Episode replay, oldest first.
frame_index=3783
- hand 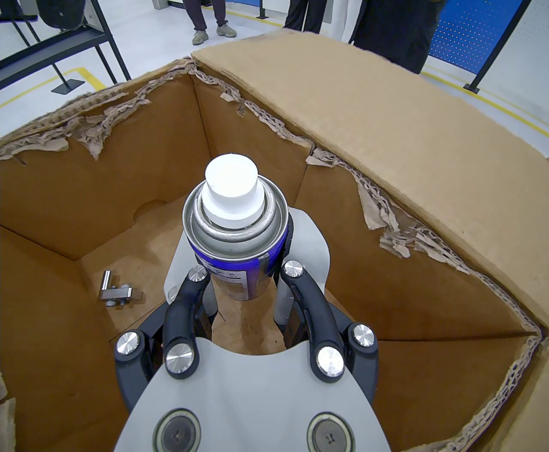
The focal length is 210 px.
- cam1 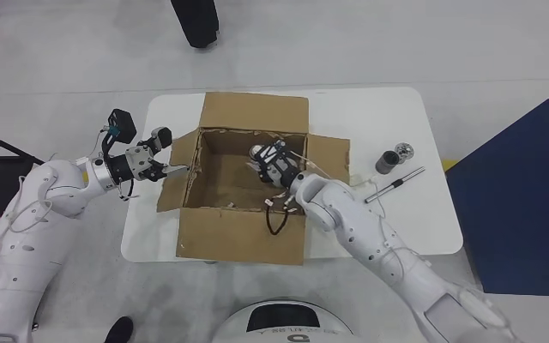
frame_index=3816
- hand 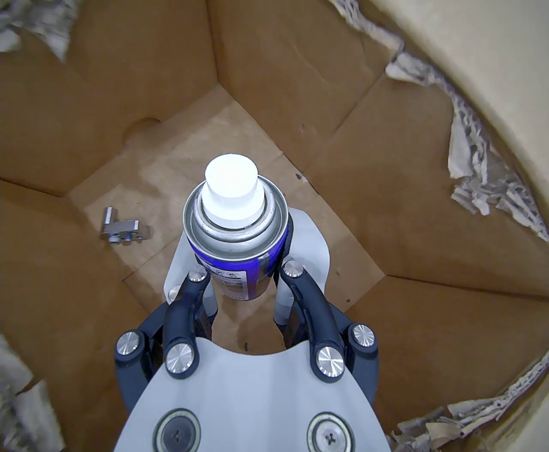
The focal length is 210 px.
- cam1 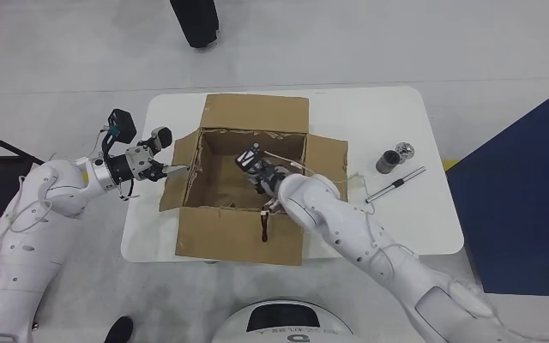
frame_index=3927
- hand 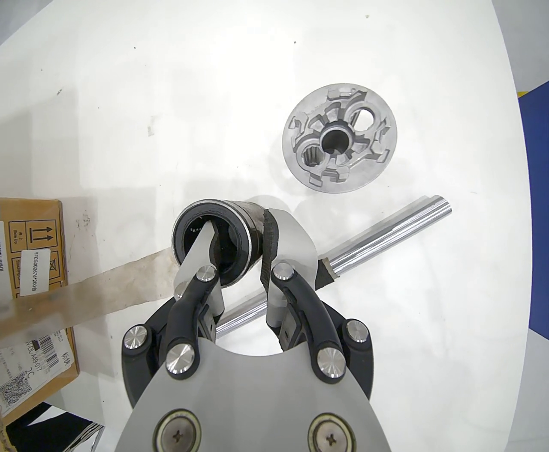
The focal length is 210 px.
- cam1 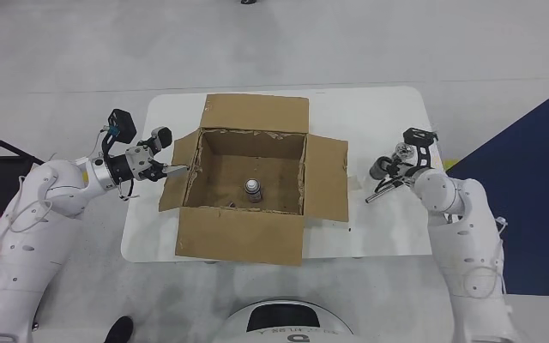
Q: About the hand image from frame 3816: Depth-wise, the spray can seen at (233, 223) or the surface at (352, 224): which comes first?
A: The spray can seen at (233, 223)
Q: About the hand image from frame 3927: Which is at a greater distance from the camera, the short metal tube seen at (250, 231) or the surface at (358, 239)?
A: The surface at (358, 239)
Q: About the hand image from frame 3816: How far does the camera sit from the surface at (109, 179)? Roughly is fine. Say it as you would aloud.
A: Twenty-one centimetres
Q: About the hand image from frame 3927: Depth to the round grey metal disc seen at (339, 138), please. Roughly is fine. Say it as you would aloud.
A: Ten centimetres
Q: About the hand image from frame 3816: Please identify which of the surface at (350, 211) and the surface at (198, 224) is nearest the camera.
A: The surface at (198, 224)
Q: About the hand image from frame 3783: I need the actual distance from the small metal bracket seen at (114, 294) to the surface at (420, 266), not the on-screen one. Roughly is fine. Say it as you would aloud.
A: Twenty-seven centimetres
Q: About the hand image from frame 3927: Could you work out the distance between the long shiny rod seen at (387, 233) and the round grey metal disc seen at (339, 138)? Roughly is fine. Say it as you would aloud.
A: Eight centimetres
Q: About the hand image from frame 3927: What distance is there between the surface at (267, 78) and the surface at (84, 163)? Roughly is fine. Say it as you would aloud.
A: Twenty-two centimetres
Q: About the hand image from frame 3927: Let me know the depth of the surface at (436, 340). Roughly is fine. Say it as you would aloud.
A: Fifteen centimetres
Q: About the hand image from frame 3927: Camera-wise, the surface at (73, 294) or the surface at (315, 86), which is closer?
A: The surface at (315, 86)
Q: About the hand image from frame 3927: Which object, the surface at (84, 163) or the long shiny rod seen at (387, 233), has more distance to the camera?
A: The surface at (84, 163)
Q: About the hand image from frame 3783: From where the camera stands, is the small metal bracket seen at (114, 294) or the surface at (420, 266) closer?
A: The surface at (420, 266)
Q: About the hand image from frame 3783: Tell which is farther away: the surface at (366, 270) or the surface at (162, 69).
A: The surface at (162, 69)
